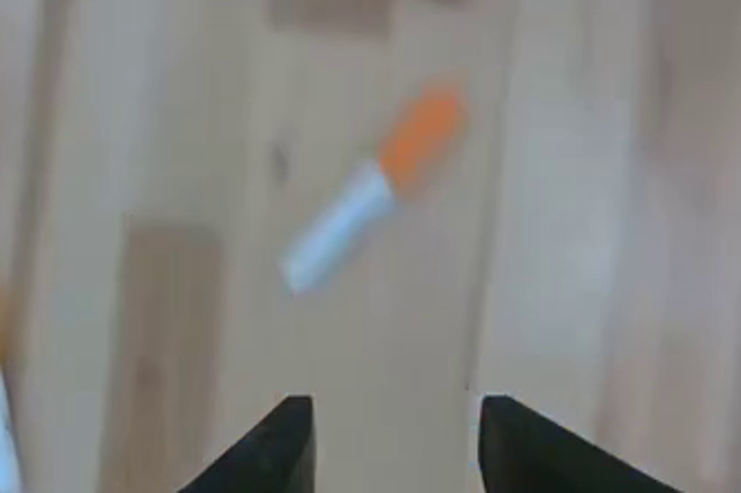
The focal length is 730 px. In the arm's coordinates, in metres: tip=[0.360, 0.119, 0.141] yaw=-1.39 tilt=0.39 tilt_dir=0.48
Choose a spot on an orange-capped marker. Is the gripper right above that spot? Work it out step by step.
Orange-capped marker: at (371, 192)
Spot straight below the gripper: (407, 353)
Gap right in the image ≈ -0.013 m
Gap up in the image ≈ 0.057 m
Image right, in the arm's axes = (cos(yaw), sin(yaw)) = (cos(-1.39), sin(-1.39)) = (0.180, -0.984)
Image up, in the arm's axes = (-sin(yaw), cos(yaw)) = (0.984, 0.180)
Move = gap right · image right + gap up · image up = -0.013 · (0.180, -0.984) + 0.057 · (0.984, 0.180) = (0.054, 0.023) m
New position = tip + move = (0.360, 0.119) + (0.054, 0.023) = (0.414, 0.142) m
Length of the move = √(0.054² + 0.023²) = 0.059 m
Lined up (within 0.02 m)? 0.059 ≥ 0.02, so no
